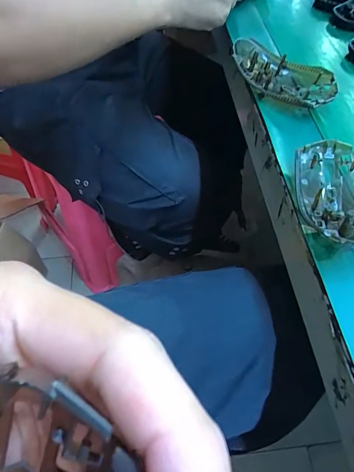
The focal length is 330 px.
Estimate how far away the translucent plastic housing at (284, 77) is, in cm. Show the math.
Opposite edges: (231, 52), (337, 95)
True size: about 11.7 cm
Size in the image = sqrt((337 - 231)^2 + (95 - 52)^2) = 114 px
Distance = focal length * true size / size in the image = 330 * 11.7 / 114 = 33.9 cm
